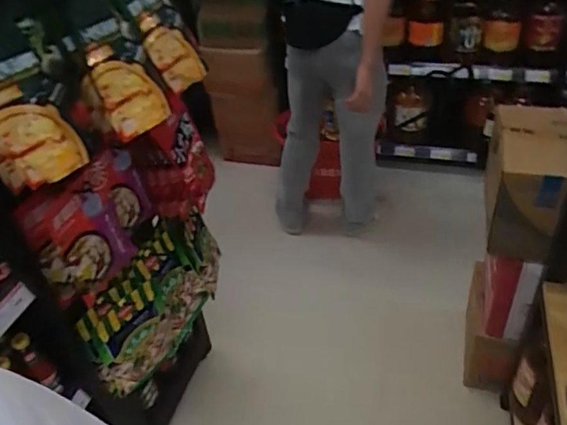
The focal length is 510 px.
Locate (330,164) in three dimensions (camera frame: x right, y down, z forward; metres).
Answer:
(0.171, -0.175, 1.869)

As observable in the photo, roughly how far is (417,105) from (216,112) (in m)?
0.786

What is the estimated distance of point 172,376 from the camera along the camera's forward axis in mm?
1413

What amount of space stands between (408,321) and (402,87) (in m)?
0.849

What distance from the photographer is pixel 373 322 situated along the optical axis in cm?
168.1

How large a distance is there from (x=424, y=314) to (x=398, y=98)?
0.841 metres

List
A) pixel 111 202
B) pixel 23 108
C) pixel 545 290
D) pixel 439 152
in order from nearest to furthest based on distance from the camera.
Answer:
pixel 23 108 → pixel 111 202 → pixel 545 290 → pixel 439 152

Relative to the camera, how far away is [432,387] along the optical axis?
1516mm

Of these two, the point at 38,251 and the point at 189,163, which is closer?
the point at 38,251

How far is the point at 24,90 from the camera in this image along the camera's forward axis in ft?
2.562

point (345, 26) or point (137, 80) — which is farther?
point (345, 26)

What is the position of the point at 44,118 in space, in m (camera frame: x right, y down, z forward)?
(-0.356, -0.140, 0.792)

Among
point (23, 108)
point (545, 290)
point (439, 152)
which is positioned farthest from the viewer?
point (439, 152)

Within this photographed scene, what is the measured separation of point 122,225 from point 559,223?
0.891 m

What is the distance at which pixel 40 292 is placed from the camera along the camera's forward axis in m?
0.897

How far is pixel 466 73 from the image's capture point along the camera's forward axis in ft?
5.765

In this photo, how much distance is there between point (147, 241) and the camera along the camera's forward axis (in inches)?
44.81

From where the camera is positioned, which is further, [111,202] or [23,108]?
[111,202]

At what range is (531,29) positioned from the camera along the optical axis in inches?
67.69

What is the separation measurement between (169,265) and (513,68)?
1360 mm

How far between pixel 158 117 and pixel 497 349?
40.67 inches

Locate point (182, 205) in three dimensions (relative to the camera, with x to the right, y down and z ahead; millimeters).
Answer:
(-218, -16, 1126)

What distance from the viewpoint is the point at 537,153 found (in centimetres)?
110.5
